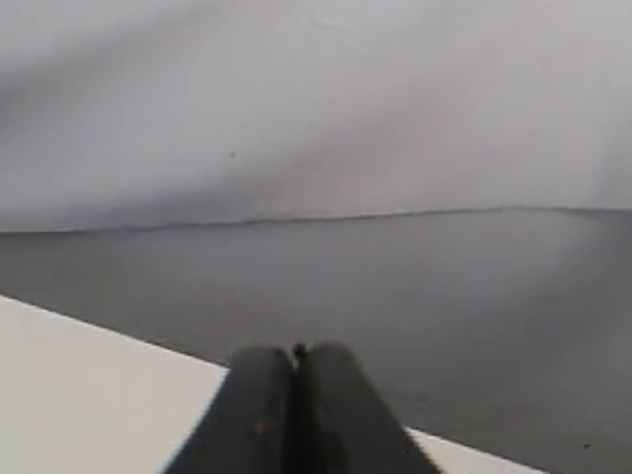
Find the depth of the point at x=175, y=413. Reply in plain English.
The point at x=175, y=413 has a depth from the camera of 67.1 centimeters.
Find the distance between the point at x=430, y=182 and the camera. Reply in plain English.
Seen from the camera, the point at x=430, y=182 lies at a depth of 102.4 centimeters.
Can you measure the point at x=599, y=451 to the point at x=175, y=413? Reply in plain English.
The distance separating the point at x=599, y=451 and the point at x=175, y=413 is roughly 70.7 centimeters.
Find the distance between the point at x=599, y=451 and the camera. Reply in plain English.
The camera is separated from the point at x=599, y=451 by 122.6 centimeters.
between the point at x=87, y=112 and the point at x=331, y=268 which is further from camera
Reply in plain English.
Seen from the camera, of the point at x=87, y=112 and the point at x=331, y=268 the further one is the point at x=331, y=268.
